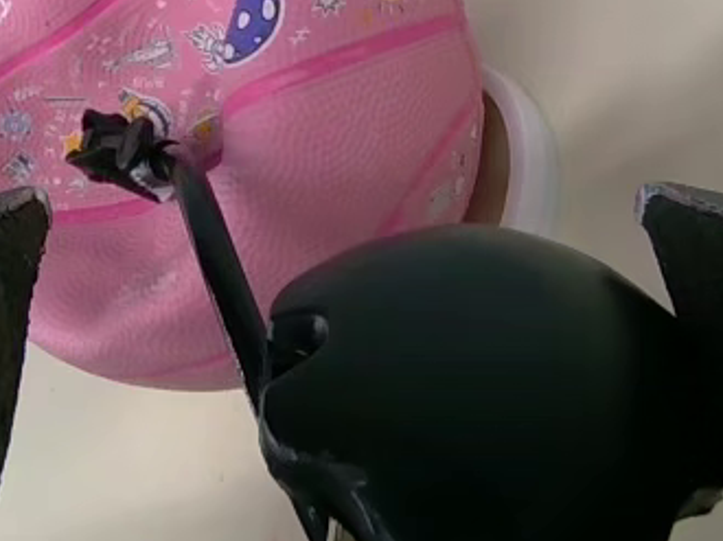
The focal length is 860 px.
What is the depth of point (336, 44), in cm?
18.9
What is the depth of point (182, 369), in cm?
22.0
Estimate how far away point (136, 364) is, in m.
0.225
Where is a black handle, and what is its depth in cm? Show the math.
Position in the image: (465, 408)
Edge pixels: (259, 409), (690, 423)
Size in the image = √((690 - 259)² + (423 - 409)²) = 431 px
Real size ≈ 3.8 cm
Depth = focal length × real size / size in the image = 860 × 3.8 / 431 = 7.6 cm
